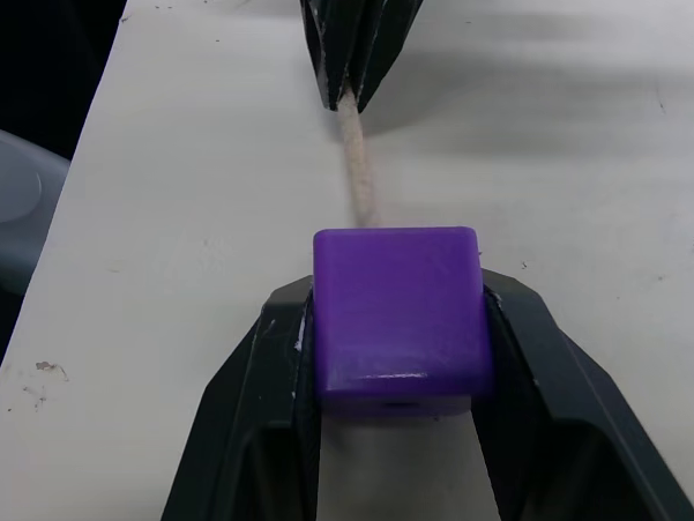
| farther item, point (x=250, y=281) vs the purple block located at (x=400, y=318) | Point (x=250, y=281) |
